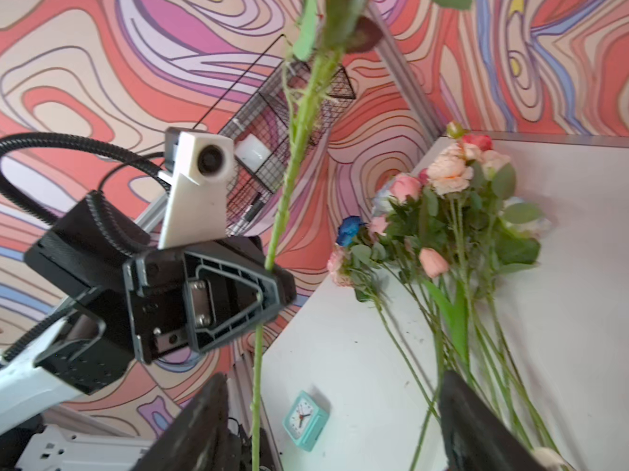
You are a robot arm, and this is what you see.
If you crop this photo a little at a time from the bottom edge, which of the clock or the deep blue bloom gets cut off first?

the clock

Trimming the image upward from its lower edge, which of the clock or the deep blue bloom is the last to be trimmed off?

the deep blue bloom

